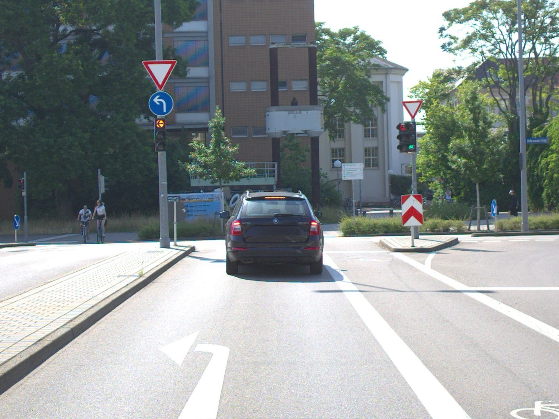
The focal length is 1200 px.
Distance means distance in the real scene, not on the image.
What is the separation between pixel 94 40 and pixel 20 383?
69864 millimetres

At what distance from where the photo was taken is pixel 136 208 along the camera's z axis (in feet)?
248

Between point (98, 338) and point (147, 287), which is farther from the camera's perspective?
point (147, 287)

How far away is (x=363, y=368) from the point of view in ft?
33.3

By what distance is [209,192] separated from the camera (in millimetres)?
66722

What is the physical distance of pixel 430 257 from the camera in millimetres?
26130

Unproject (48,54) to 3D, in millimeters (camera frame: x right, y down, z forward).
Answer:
(-14235, -9468, 73959)

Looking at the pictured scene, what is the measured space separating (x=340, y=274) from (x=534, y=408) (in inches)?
500

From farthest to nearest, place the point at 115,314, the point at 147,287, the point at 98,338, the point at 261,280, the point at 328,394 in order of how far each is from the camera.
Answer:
the point at 261,280 > the point at 147,287 > the point at 115,314 > the point at 98,338 > the point at 328,394

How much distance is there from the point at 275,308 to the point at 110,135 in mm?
54151

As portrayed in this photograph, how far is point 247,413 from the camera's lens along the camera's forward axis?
812 cm

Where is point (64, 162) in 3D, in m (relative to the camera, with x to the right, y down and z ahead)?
(-11.93, -2.59, 66.58)

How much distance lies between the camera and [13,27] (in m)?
65.0

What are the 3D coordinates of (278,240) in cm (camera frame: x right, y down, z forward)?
(-1, 52, 2052)

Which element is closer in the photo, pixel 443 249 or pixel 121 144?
pixel 443 249

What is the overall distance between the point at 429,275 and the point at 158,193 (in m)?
54.4

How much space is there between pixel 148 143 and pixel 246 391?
61.9 meters

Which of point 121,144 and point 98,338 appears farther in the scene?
point 121,144

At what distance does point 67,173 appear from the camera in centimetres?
6697

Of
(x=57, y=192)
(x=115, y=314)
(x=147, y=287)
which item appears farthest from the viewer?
(x=57, y=192)

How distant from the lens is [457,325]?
13361 millimetres

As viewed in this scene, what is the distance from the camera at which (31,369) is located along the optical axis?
9.60m

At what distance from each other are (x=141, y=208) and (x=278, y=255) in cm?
5559
